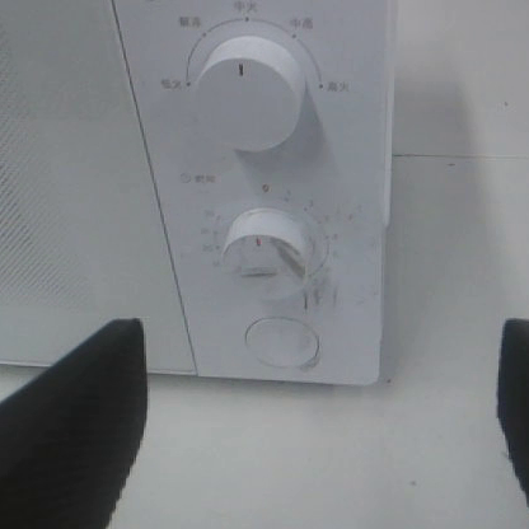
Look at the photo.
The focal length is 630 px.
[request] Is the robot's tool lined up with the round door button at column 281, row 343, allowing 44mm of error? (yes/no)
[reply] no
